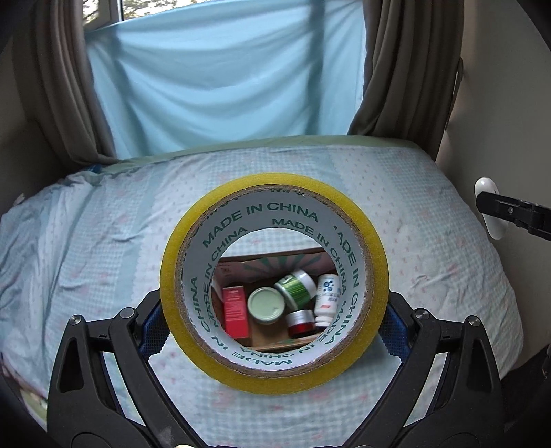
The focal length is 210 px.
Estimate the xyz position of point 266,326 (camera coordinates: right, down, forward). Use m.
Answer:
(-0.020, 0.228, 0.375)

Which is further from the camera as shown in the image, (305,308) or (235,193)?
(305,308)

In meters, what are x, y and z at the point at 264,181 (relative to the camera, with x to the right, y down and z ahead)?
(-0.005, -0.013, 0.094)

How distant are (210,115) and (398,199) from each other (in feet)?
2.870

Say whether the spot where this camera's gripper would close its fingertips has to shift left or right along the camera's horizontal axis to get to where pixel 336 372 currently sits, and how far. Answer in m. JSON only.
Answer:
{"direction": "right", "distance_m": 0.023}

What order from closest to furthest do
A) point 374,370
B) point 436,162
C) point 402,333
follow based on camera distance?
point 402,333
point 374,370
point 436,162

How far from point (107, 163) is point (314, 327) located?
3.678 ft

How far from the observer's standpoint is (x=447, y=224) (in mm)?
506

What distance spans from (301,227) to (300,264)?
0.324m

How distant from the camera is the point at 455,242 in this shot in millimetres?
466

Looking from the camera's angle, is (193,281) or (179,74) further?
(179,74)

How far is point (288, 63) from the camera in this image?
762mm

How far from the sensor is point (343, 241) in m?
0.093

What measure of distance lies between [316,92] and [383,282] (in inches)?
39.65

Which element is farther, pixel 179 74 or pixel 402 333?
pixel 179 74

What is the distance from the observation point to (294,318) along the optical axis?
34.8 centimetres

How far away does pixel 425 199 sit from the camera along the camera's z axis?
22.79 inches

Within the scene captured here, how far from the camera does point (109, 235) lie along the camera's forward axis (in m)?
0.517

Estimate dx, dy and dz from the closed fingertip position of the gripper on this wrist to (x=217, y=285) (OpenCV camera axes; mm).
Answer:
(-111, 105, 241)

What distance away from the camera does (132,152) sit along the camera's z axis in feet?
3.232

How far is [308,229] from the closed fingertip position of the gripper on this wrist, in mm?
39

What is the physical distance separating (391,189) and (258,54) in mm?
751

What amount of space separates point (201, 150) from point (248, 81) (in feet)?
1.250

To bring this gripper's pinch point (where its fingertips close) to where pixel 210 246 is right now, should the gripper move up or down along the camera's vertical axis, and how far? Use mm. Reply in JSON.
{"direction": "up", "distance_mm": 18}

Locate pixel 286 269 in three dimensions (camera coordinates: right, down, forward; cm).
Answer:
(2.1, 11.9, 42.1)

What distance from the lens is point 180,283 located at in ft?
0.253

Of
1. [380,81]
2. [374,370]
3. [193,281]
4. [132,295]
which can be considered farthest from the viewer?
[380,81]
